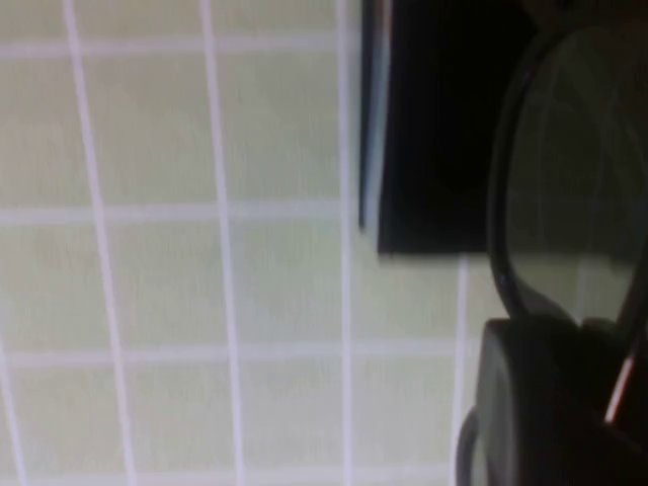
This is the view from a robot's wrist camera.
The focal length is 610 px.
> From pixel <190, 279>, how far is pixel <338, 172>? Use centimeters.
Best guess: 6.5 centimeters.
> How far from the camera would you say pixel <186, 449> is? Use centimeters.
About 23.6 centimeters from the camera.
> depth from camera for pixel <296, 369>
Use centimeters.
Somewhere near 22.6 centimeters.
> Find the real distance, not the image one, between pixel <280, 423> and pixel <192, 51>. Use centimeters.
Around 13.6 centimeters.
